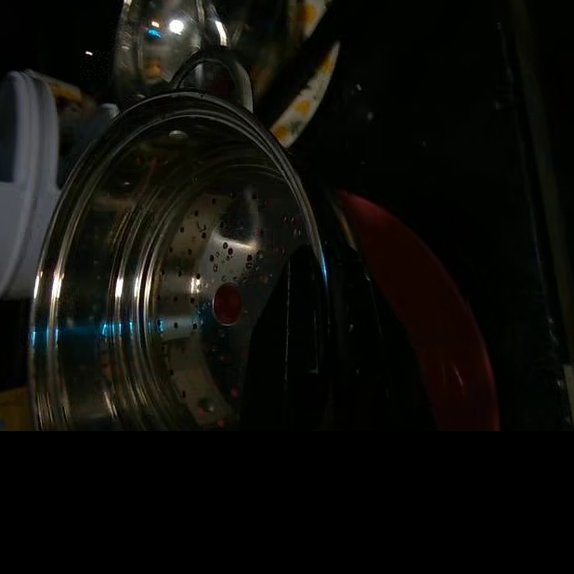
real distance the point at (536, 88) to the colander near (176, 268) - 20.2 centimetres
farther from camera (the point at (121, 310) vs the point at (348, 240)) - the point at (121, 310)
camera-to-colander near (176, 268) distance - 20.8 centimetres
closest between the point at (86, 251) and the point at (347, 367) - the point at (347, 367)
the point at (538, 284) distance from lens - 16.4 centimetres
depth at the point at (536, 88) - 17.6 centimetres
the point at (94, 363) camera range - 19.6 centimetres
